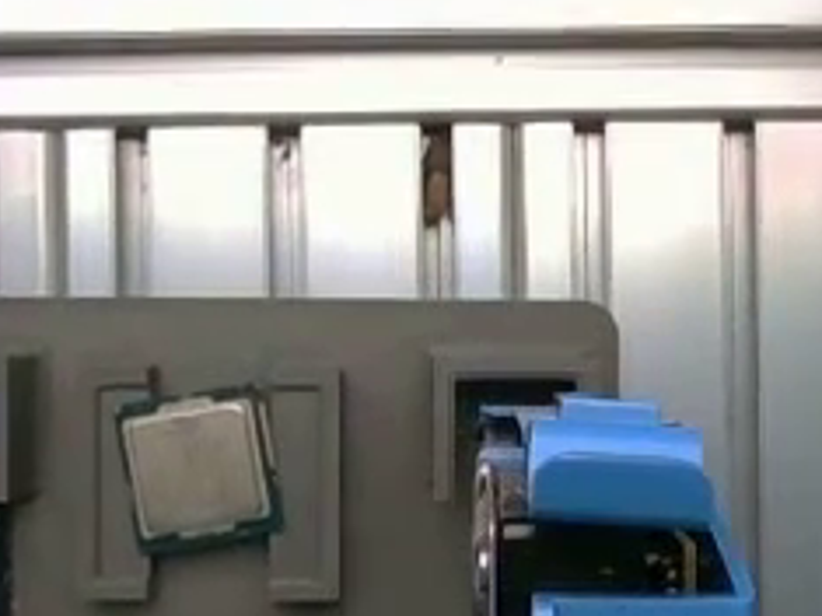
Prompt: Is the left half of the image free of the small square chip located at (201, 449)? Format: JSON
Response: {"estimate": "no"}

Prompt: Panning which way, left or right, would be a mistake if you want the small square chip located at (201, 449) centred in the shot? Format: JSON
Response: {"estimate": "right"}

